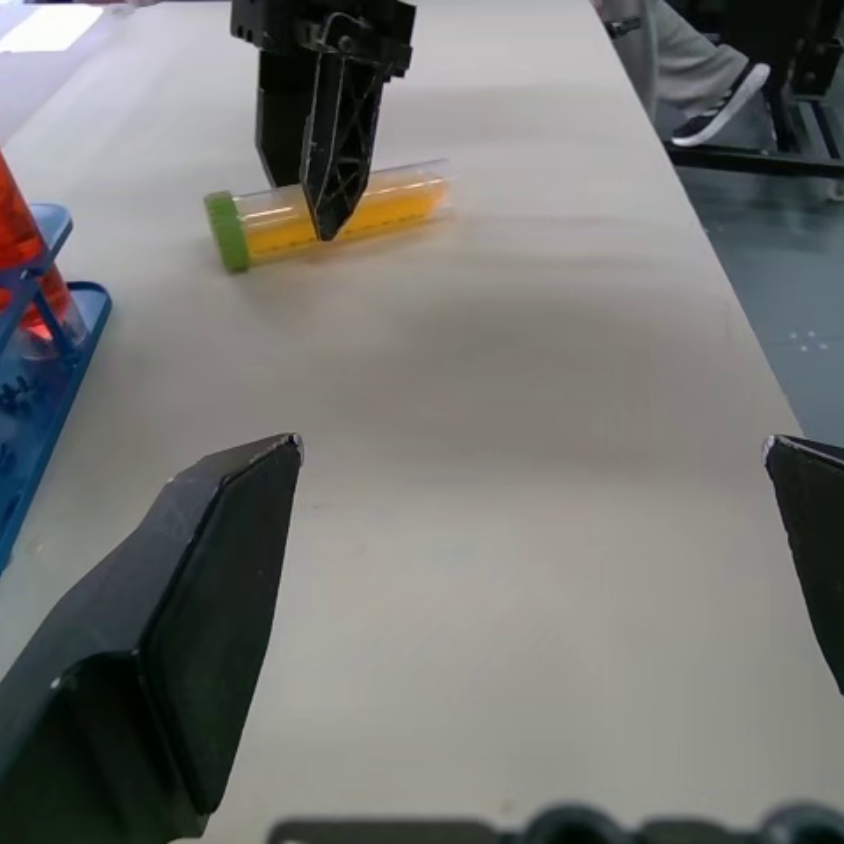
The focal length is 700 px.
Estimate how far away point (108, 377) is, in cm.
27.7
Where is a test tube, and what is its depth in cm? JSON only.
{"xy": [261, 227], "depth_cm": 31.2}
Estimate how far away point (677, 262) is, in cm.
32.8
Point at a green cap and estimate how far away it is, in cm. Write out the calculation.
Location: (222, 211)
Endpoints: (216, 194), (239, 270)
Size in pixels = sqrt((239 - 216)**2 + (270 - 194)**2) = 79 px
Real size ~ 3.4 cm
Depth = focal length * real size / size in pixels = 700 * 3.4 / 79 = 30.1 cm
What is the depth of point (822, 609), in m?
0.087
